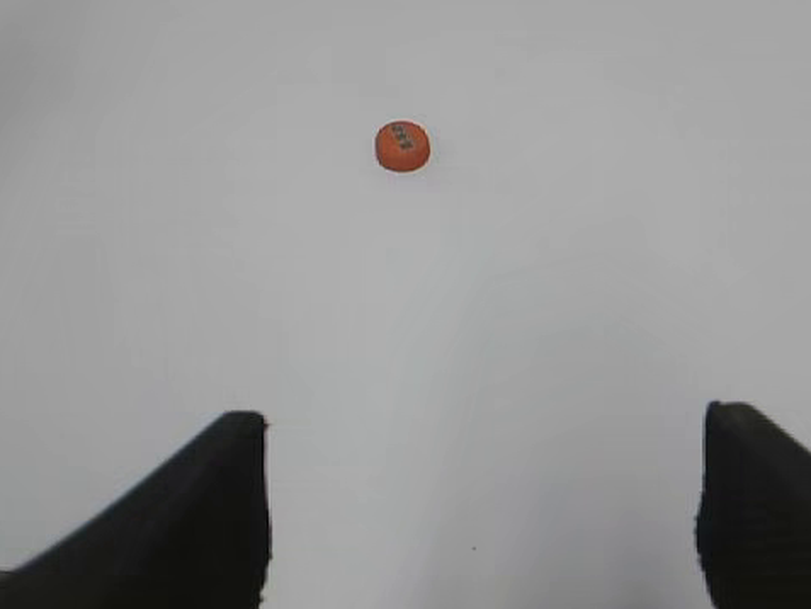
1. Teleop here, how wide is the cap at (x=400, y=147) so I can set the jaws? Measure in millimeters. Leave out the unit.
30
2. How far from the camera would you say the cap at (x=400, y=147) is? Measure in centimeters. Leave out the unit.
45.6
